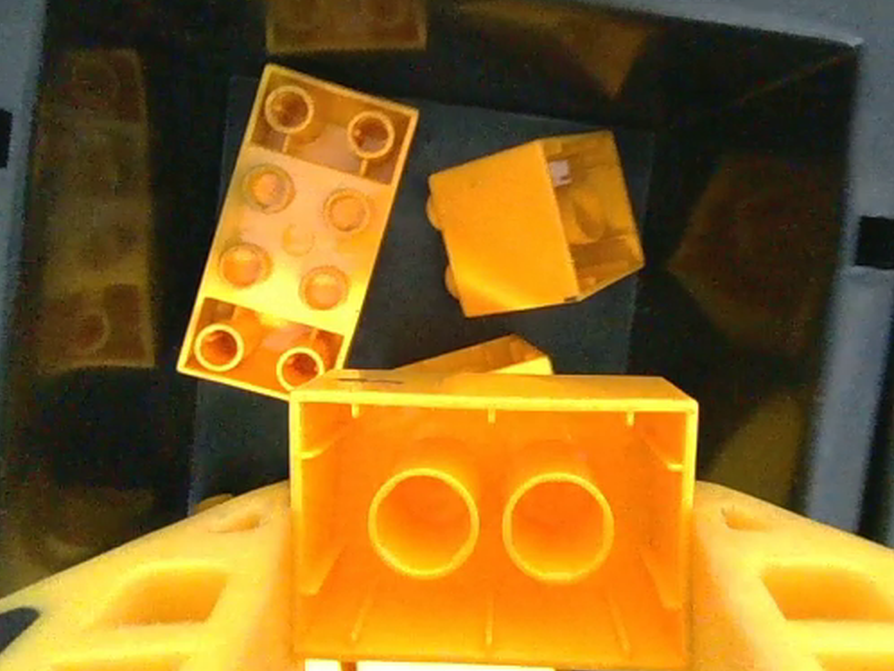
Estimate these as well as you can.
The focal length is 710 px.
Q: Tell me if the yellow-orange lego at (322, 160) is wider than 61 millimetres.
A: No.
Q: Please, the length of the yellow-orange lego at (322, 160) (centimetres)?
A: 6.2 centimetres.
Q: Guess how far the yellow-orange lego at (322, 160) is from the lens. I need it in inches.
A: 5.6 inches.
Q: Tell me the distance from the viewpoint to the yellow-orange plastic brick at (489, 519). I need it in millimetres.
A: 87 millimetres.
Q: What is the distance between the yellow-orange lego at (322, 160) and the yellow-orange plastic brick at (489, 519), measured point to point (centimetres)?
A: 8.4 centimetres.
